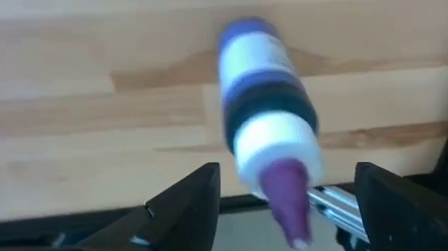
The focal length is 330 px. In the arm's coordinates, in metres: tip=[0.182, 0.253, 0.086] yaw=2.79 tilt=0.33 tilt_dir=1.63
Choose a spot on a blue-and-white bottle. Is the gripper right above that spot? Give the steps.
Blue-and-white bottle: at (265, 140)
Spot straight below the gripper: (261, 53)
Gap right in the picture ~ -0.011 m
Gap up in the picture ~ 0.017 m (measured in the arm's xy plane; from this camera angle, the point appears below the landing spot)
Picture right, in the arm's axes = (cos(yaw), sin(yaw)) = (cos(2.79), sin(2.79)) = (-0.939, 0.344)
Picture up, in the arm's axes = (-sin(yaw), cos(yaw)) = (-0.344, -0.939)
Move = gap right * picture right + gap up * picture up = -0.011 * (-0.939, 0.344) + 0.017 * (-0.344, -0.939) = (0.004, -0.020) m
New position = tip + move = (0.182, 0.253) + (0.004, -0.020) = (0.186, 0.233) m
Distance to move = sqrt(0.004**2 + (-0.020)**2) = 0.02040 m
Lined up (within 0.02 m)? 0.02040 >= 0.02, so no
